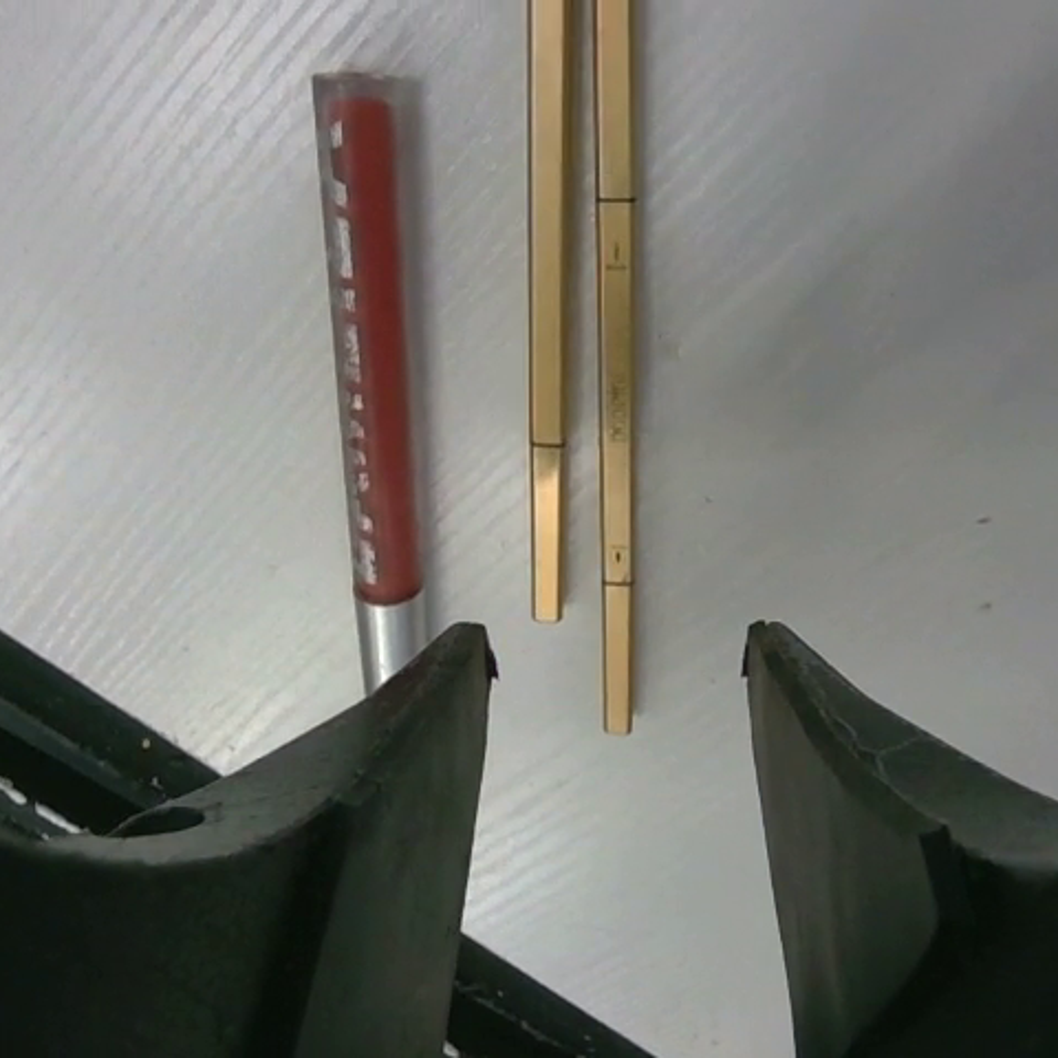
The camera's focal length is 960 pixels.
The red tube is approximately 1.2cm in width.
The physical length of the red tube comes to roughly 9.3cm.
